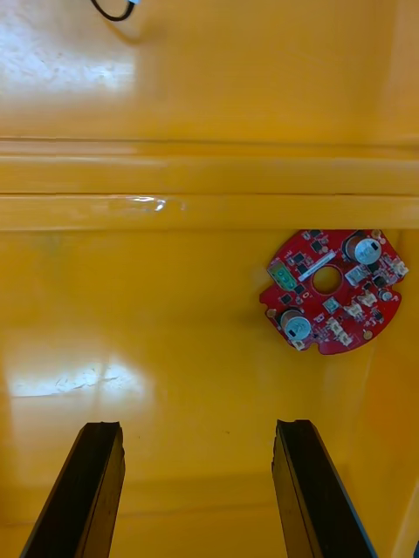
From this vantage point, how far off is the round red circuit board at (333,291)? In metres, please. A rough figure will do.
~0.23 m.
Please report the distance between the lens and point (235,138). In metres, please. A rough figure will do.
~0.19 m.
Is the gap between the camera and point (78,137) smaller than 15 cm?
No.
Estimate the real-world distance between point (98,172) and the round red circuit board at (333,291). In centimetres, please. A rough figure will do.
~17 cm.
